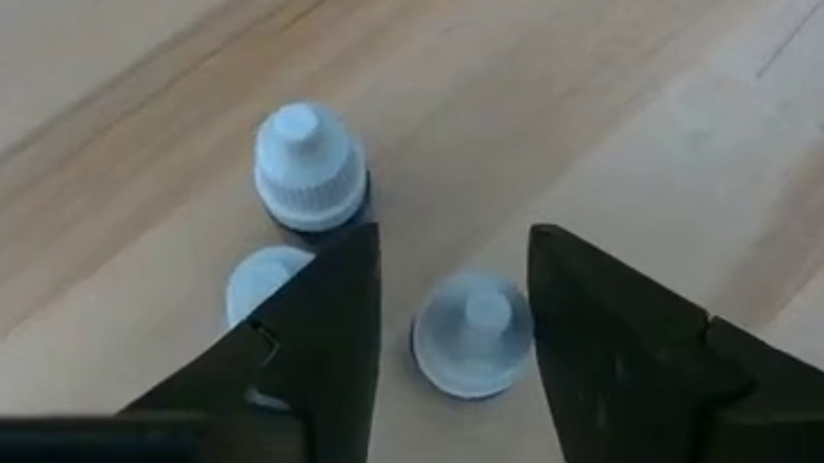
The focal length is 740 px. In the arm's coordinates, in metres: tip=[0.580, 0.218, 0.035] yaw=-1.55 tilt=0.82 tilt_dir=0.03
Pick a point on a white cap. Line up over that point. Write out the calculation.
White cap: at (307, 150)
Where the gripper would land: (462, 288)
Gap right in the picture ≈ -0.023 m
Gap up in the picture ≈ 0.013 m
Picture right, in the arm's axes = (cos(yaw), sin(yaw)) = (cos(-1.55), sin(-1.55)) = (0.021, -1.000)
Picture up, in the arm's axes = (-sin(yaw), cos(yaw)) = (1.000, 0.021)
Move = gap right × picture right + gap up × picture up = -0.023 × (0.021, -1.000) + 0.013 × (1.000, 0.021) = (0.013, 0.023) m
New position = tip + move = (0.580, 0.218) + (0.013, 0.023) = (0.593, 0.241) m
Length of the move = √(0.013² + 0.023²) = 0.026 m
Lined up before the move (within 0.02 m)? 0.026 ≥ 0.02, so no
